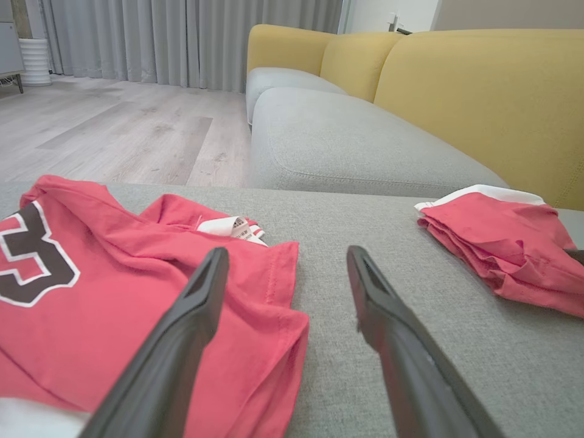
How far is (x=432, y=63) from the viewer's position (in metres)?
1.096

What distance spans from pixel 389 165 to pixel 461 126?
478 mm

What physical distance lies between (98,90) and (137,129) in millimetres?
1270

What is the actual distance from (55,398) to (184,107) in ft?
8.351

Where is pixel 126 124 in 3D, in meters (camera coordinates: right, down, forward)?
(-0.997, -0.570, 1.777)

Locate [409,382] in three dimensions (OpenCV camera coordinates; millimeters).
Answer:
(25, 35, 62)

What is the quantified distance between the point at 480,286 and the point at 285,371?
18.3 cm

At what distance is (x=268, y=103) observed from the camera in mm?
1111

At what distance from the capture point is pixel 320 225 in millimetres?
291

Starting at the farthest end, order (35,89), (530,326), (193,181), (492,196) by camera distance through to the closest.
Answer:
(35,89)
(193,181)
(492,196)
(530,326)

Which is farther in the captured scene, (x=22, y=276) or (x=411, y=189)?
(x=411, y=189)

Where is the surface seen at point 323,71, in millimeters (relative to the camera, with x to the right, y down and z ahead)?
(253, -1192, 2450)

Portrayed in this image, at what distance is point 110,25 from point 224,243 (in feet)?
12.116

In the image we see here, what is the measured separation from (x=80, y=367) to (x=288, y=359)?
0.091 m

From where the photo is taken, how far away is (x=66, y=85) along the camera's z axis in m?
2.544

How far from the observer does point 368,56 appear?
160.0 centimetres

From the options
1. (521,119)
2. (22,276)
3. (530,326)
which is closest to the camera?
(22,276)

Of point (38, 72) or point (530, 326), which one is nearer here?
point (530, 326)

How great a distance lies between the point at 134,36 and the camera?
2.939 meters

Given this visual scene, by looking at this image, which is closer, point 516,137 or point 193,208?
point 193,208

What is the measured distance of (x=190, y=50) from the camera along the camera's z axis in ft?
10.135

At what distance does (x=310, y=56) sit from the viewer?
2.491 metres

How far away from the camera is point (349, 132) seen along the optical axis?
0.715m
